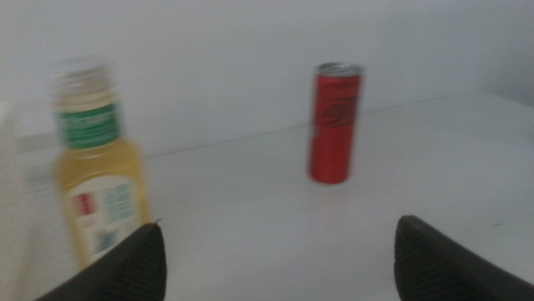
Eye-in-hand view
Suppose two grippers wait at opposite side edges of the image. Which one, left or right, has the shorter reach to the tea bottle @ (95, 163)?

left

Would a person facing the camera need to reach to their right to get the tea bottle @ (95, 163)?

yes

